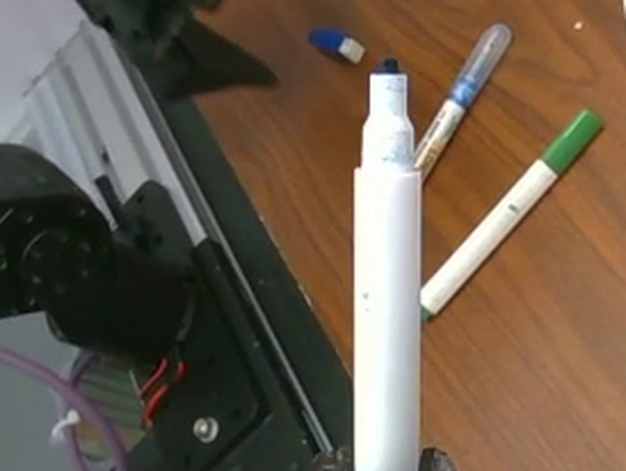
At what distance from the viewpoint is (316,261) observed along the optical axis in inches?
19.38

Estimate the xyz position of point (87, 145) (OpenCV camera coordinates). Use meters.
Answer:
(-0.159, -0.062, 0.672)

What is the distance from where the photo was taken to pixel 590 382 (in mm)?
365

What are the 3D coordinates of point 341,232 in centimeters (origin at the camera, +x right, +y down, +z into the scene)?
(1.6, -0.1, 48.8)

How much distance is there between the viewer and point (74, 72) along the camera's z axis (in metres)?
0.720

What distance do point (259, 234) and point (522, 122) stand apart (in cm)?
17.0

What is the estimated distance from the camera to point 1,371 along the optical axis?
0.638 meters

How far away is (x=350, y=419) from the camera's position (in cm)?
43.9

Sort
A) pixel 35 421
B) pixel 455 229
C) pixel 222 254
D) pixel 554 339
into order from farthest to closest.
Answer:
pixel 35 421
pixel 222 254
pixel 455 229
pixel 554 339

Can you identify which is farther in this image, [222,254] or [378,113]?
[222,254]

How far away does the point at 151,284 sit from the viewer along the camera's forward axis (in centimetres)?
49.4

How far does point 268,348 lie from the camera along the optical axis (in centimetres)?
49.0

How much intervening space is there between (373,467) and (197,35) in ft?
1.297

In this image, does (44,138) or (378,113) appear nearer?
(378,113)

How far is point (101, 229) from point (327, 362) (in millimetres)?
130

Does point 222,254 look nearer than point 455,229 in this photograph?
No

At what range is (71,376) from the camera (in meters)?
0.574

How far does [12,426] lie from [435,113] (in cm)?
34.9

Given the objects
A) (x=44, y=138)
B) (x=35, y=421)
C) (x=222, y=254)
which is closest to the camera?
(x=222, y=254)

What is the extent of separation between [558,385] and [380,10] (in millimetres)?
255

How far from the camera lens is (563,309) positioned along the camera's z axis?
38.6 cm

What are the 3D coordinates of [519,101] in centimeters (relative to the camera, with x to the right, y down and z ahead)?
(10.1, -6.4, 44.3)

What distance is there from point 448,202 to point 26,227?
20.0 centimetres
